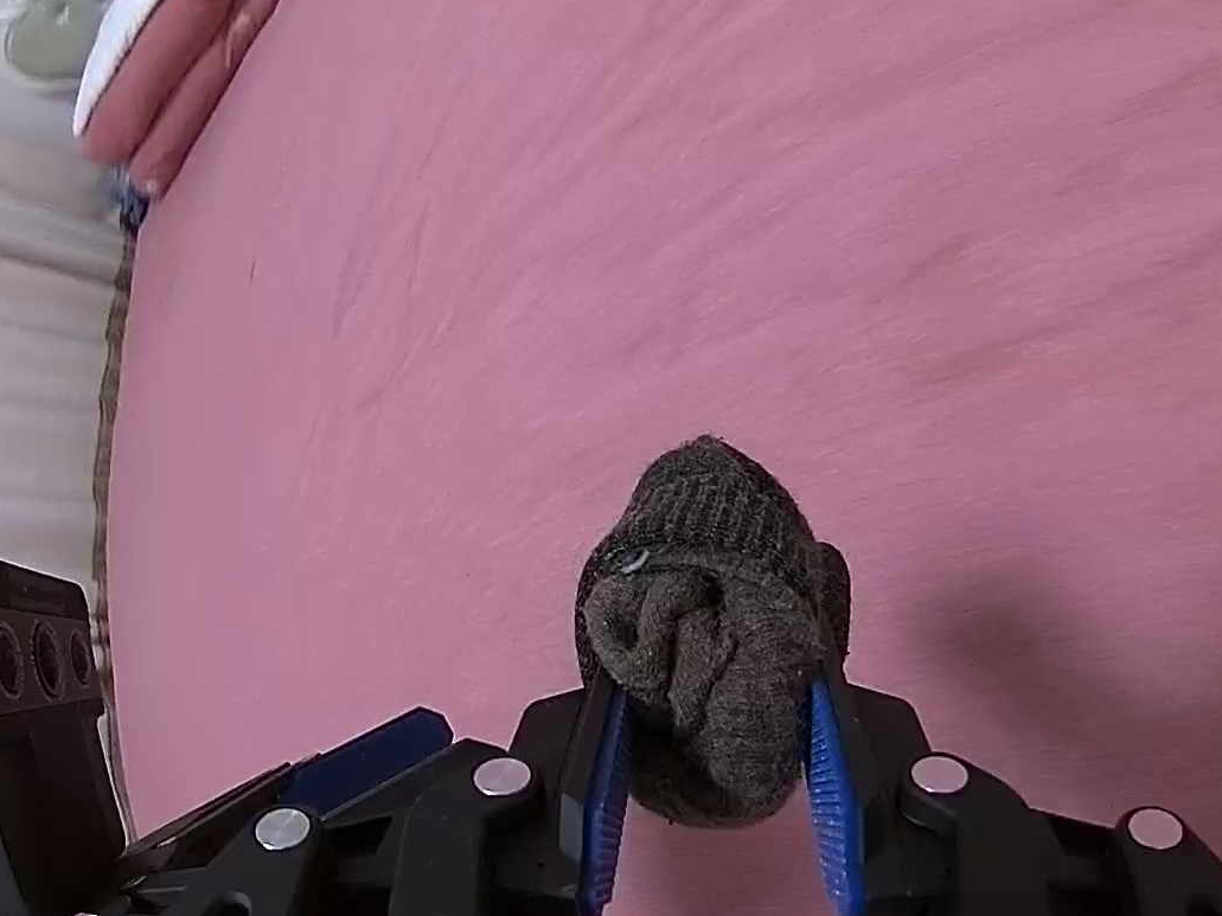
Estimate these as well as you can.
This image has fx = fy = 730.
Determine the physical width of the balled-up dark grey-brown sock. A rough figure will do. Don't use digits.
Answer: Four centimetres
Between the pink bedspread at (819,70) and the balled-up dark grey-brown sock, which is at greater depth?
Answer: The pink bedspread
